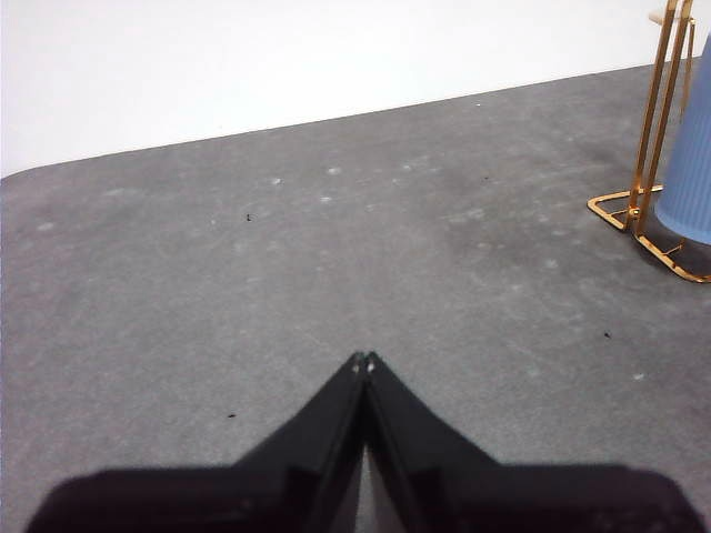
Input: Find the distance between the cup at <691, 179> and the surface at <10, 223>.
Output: 611 millimeters
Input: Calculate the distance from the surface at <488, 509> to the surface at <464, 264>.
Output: 327 millimeters
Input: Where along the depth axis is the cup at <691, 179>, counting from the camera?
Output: 288 millimeters
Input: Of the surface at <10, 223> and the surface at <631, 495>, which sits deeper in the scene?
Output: the surface at <10, 223>
